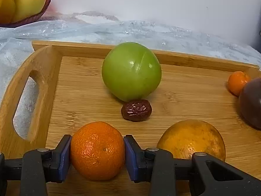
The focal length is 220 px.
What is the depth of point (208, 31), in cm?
64.9
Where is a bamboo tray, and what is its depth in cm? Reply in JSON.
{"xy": [71, 78], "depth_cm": 25.9}
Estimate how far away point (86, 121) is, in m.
0.205
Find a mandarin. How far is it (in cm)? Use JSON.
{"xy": [97, 150], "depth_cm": 13.1}
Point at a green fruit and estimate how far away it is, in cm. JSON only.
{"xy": [131, 74], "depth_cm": 20.2}
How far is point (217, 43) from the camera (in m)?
0.488
